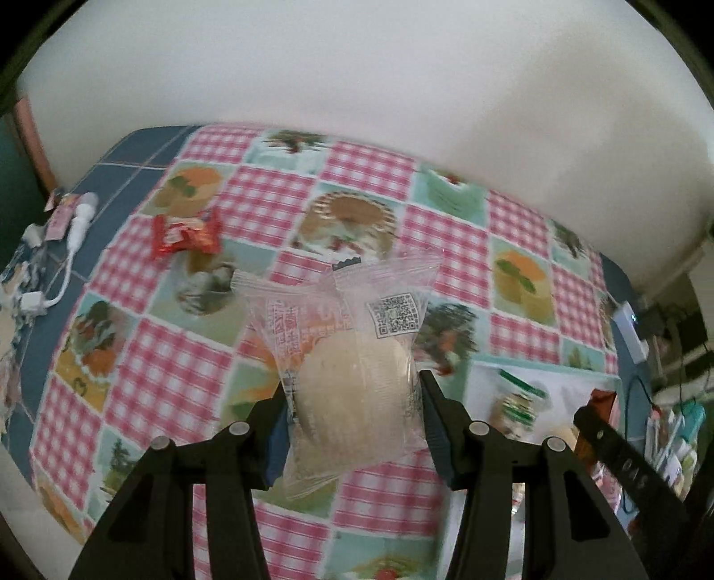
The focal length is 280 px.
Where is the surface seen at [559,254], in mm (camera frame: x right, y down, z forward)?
(335, -85, 354)

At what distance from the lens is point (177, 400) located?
20.1cm

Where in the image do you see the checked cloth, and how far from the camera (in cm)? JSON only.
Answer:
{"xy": [187, 378], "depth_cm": 21.2}

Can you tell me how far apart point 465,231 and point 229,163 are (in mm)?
352

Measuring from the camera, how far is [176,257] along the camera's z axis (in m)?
0.264

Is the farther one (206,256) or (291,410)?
(206,256)

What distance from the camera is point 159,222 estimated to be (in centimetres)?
24.2

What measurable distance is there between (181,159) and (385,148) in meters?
0.335

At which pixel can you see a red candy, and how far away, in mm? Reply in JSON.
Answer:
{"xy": [187, 234], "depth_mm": 241}

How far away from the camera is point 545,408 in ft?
0.800

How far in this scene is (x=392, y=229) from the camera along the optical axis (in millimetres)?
320

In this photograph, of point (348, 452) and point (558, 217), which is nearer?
point (348, 452)

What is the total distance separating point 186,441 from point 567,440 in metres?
0.374

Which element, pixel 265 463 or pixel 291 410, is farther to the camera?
pixel 291 410

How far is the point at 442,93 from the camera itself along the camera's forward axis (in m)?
0.291

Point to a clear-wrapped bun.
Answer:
(354,391)

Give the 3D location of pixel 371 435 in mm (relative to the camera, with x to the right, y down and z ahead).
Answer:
(6, 48, 95)

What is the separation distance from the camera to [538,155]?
317 mm

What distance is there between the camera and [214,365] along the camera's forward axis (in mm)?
222
